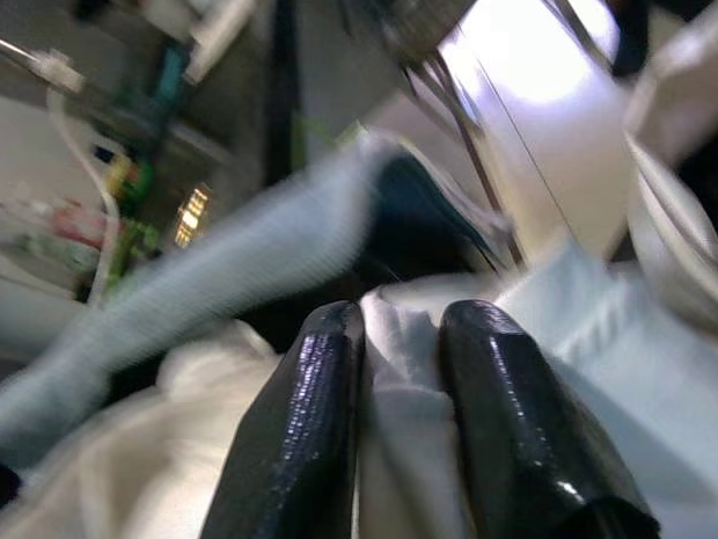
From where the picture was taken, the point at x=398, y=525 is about 6.6 cm away.
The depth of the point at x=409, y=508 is 6.7 cm.
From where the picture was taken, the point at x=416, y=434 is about 7.1 cm away.
